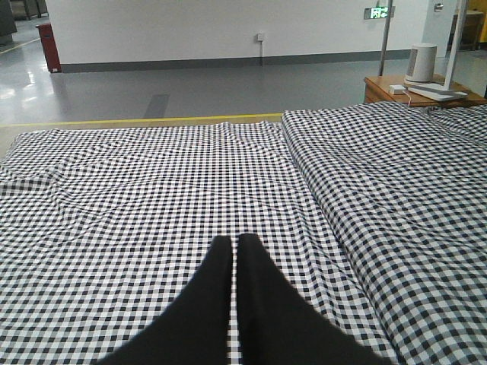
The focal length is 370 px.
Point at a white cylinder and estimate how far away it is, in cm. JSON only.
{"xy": [421, 58], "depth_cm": 178.6}
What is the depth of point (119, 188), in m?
1.05
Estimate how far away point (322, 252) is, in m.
0.77
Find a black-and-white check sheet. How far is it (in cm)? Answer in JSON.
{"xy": [114, 213], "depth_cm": 94.1}
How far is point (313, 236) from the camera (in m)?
0.83
